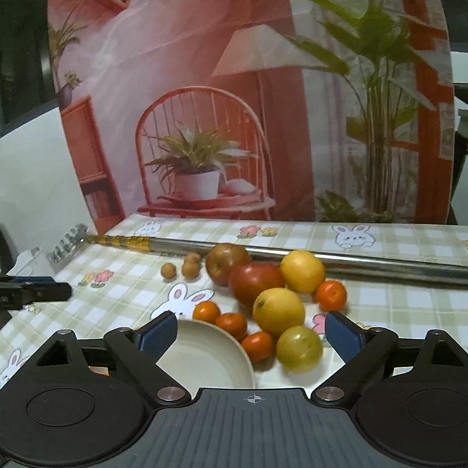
Between the yellow-green fruit at x=299, y=347 and the small orange at x=258, y=346, which is tinier in actual size? the small orange
To get to the cream plate at x=206, y=355, does the red apple need to travel up or down in the frame? down
Against the cream plate at x=206, y=355, is the lemon positioned right or left in this shot? right
Getting the yellow-green fruit at x=299, y=347 to the cream plate at x=206, y=355 means moving it which way on screen, right or left? left
